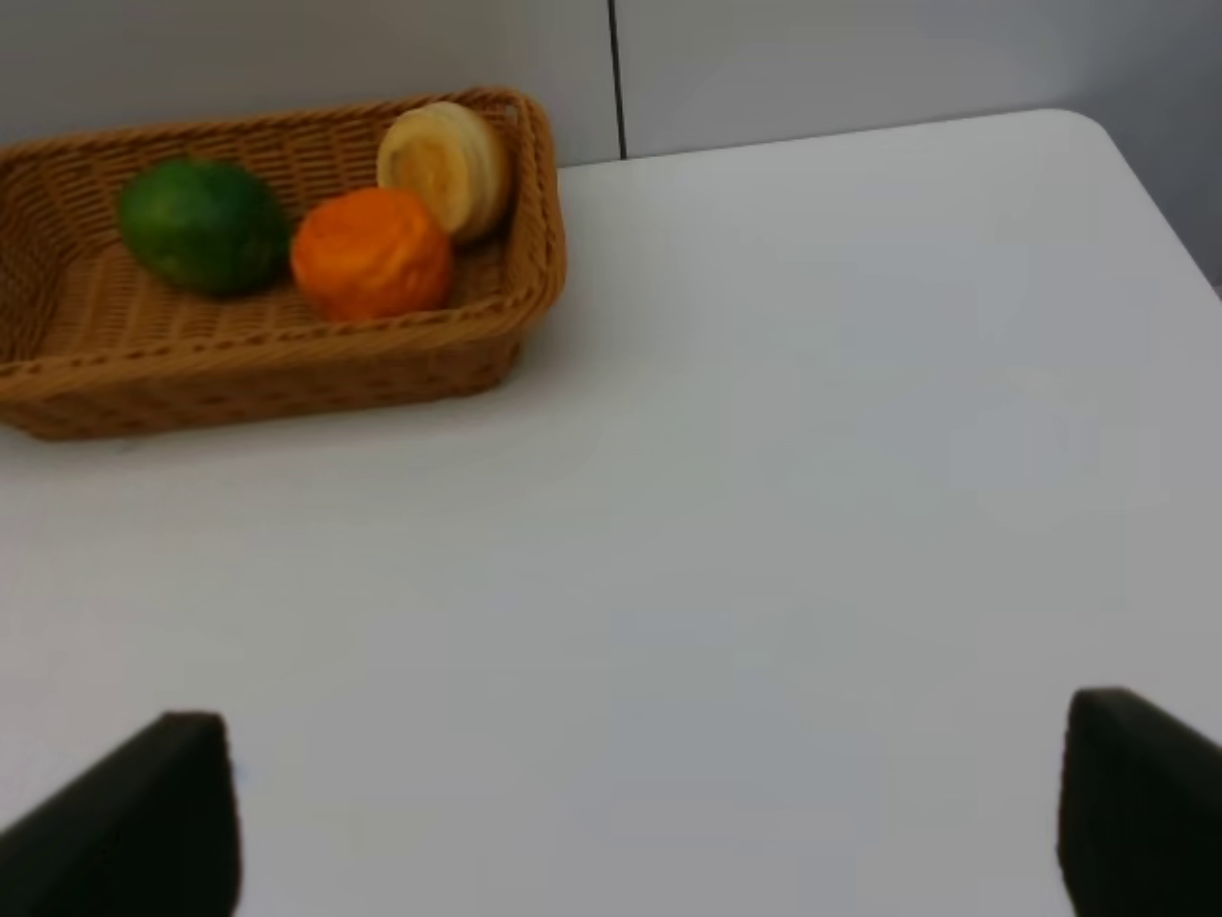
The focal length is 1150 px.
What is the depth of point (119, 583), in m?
0.485
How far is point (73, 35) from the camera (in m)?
0.591
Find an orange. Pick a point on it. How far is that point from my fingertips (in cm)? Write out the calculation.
Where the fingertips would meet: pixel (651, 761), depth ≈ 12.0 cm
Orange: pixel (371, 249), depth ≈ 52.9 cm
Ahead = object depth - fingertip depth = 52.9 - 12.0 = 40.9 cm
Right of the fingertips ≈ -11.3 cm
Down from the fingertips ≈ -13.0 cm
Straight-line distance = √(ahead² + right² + down²) = √(40.9² + (-11.3)² + (-13.0)²) = 44.4 cm
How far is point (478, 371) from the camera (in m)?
0.528
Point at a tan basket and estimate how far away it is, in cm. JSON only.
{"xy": [65, 363], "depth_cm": 48.2}
